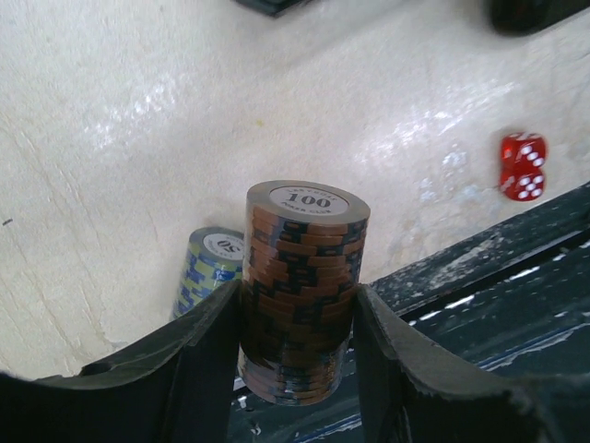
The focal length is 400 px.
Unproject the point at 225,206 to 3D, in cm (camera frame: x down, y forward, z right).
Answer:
(-0.9, 22.7, -3.9)

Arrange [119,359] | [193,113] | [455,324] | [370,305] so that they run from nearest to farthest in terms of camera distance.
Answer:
1. [119,359]
2. [370,305]
3. [193,113]
4. [455,324]

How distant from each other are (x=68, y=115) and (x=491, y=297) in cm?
27.1

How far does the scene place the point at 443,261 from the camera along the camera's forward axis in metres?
0.257

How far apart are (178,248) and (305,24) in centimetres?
14.0

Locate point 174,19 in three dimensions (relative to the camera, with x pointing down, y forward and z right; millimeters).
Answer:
(-93, 187, -55)

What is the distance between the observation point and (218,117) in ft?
0.676

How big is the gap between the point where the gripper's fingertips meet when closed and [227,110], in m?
0.105

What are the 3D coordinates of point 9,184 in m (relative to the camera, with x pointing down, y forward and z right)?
(-0.020, 0.216, -0.150)

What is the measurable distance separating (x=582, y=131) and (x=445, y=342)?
15.8cm

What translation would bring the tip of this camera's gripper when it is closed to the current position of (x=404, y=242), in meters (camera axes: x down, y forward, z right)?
(-0.012, 0.093, 0.066)

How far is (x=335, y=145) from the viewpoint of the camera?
0.215 m

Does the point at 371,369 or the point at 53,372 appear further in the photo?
the point at 53,372

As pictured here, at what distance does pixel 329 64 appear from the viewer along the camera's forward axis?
7.77 inches

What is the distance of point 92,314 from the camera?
0.253 metres

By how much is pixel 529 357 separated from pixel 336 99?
23.0 centimetres

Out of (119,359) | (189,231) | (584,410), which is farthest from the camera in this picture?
(189,231)

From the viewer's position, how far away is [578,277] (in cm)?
25.4

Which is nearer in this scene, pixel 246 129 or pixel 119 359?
pixel 119 359

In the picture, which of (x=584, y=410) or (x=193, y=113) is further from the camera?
(x=193, y=113)

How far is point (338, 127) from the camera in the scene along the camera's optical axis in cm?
21.1

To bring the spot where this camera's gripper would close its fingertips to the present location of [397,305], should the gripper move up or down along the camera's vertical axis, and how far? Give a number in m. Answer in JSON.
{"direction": "down", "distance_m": 0.032}

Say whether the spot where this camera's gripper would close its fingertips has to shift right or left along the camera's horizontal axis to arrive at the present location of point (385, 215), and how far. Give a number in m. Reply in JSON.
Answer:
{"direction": "right", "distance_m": 0.052}

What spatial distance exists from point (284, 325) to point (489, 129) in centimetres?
16.6

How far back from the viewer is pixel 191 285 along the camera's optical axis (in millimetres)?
218

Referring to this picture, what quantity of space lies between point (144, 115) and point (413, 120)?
0.458ft

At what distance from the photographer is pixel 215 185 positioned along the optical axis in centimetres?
22.1
